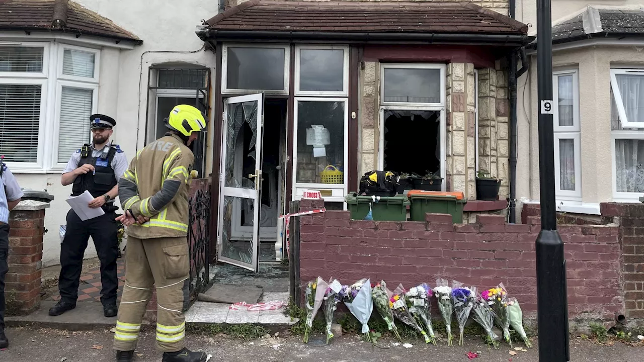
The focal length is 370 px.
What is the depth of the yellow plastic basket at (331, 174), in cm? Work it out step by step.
Opposite edges: (319, 174), (343, 174)
Real span ≈ 36.2 cm
Span in the image = 343 − 319 = 24 px
Distance from the camera = focal length × real span ÷ span in the image = 370 × 36.2 ÷ 24 = 558.1 cm
